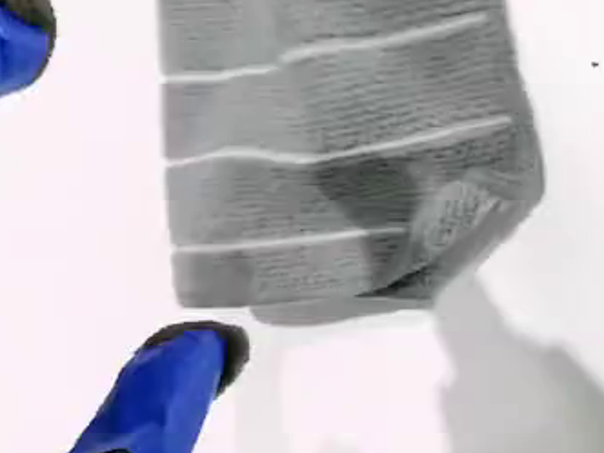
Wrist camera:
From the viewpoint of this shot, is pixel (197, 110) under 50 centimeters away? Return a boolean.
true

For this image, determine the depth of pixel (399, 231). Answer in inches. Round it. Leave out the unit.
9

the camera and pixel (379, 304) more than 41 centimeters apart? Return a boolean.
false

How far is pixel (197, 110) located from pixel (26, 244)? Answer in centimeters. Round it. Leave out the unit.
12

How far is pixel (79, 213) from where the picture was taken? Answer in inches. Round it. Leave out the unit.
12

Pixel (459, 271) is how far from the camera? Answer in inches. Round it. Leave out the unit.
8

